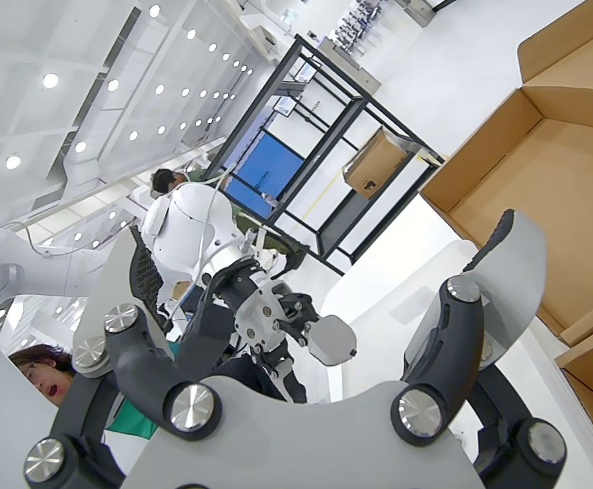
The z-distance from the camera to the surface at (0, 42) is 2.71 m.
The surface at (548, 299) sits 0.30 m from the camera.
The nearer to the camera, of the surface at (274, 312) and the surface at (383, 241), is the surface at (274, 312).
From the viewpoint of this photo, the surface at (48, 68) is 3.29 m away.
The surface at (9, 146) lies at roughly 3.56 m from the camera.
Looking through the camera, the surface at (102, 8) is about 3.31 m away.
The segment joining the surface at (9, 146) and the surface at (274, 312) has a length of 4.79 m.
